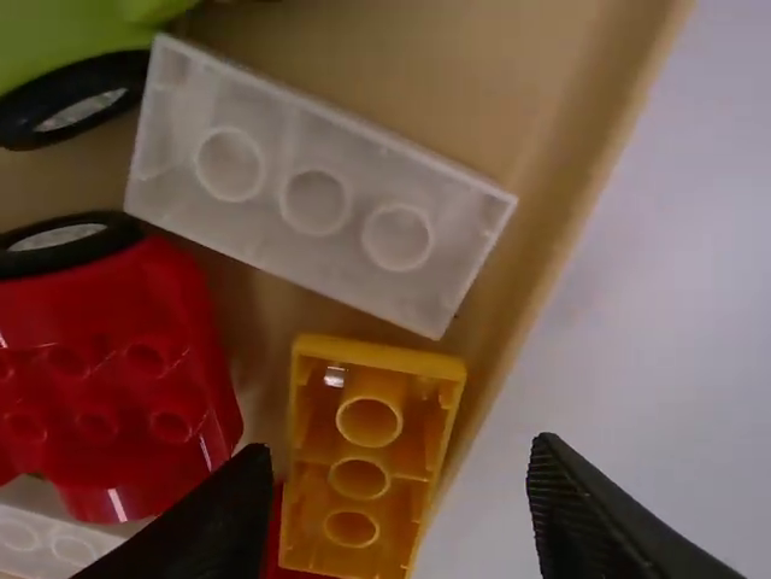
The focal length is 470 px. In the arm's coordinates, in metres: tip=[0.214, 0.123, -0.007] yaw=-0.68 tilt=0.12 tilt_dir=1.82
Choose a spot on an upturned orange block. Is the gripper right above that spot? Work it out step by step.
Upturned orange block: pixel (358, 479)
Spot straight below the gripper: (401, 444)
Error right in the image ≈ -0.010 m
Error up in the image ≈ -0.011 m
Image right, in the arm's axes = (cos(yaw), sin(yaw)) = (cos(-0.68), sin(-0.68)) = (0.778, -0.629)
Image up, in the arm's axes = (-sin(yaw), cos(yaw)) = (0.629, 0.778)
Move = error right × image right + error up × image up = -0.010 × (0.778, -0.629) + (-0.011) × (0.629, 0.778) = (-0.015, -0.002) m
Target = tip + move = (0.214, 0.123) + (-0.015, -0.002) = (0.199, 0.121) m
Distance to move = √((-0.015)² + (-0.002)²) = 0.015 m
Lined up (within 0.02 m)? 0.015 < 0.02, so yes
